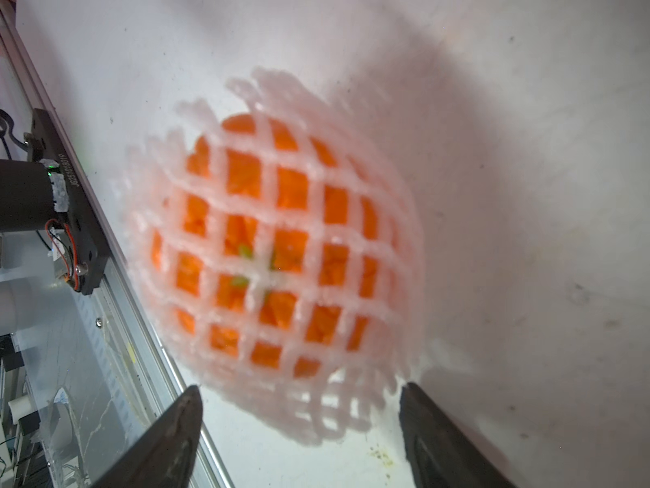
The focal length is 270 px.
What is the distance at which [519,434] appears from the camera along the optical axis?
0.289 ft

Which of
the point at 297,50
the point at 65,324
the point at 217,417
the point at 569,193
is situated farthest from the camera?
the point at 65,324

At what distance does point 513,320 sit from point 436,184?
0.044 meters

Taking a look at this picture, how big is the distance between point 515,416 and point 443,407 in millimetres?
20

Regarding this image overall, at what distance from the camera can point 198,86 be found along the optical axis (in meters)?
0.142

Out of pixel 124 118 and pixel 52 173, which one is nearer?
pixel 124 118

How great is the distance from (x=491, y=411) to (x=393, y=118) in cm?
9.4

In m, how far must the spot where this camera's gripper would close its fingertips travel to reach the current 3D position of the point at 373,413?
0.035

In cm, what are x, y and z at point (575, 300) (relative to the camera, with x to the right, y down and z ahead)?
(6.6, 1.4, 7.8)

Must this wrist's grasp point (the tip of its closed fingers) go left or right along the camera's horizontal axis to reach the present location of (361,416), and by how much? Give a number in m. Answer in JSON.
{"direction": "right", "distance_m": 0.022}

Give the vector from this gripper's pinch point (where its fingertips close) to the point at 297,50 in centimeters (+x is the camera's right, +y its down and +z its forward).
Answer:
(-0.5, -12.3, 1.4)

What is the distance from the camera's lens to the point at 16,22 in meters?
0.308

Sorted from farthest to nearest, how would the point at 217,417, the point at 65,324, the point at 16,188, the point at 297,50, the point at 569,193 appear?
the point at 65,324
the point at 16,188
the point at 217,417
the point at 297,50
the point at 569,193

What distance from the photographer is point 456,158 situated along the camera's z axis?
0.286 ft

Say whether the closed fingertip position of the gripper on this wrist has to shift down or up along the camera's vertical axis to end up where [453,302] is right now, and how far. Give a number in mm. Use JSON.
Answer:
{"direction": "up", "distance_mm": 33}

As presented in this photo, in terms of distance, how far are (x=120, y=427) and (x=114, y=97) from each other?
28.2 centimetres

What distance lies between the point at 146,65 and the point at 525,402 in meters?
0.243

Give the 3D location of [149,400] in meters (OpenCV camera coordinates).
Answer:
(-0.146, 0.121, 0.216)

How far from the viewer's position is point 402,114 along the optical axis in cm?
9.3

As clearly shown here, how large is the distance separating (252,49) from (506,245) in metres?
0.124

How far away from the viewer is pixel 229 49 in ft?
0.418

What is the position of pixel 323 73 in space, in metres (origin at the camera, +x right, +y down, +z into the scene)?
(-0.001, -0.061, 0.105)

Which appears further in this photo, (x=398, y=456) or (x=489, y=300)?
(x=398, y=456)

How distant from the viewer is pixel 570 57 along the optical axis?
7.2 centimetres

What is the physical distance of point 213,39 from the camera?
13.2cm

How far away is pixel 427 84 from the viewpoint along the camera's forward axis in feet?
0.290

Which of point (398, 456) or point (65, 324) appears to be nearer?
point (398, 456)
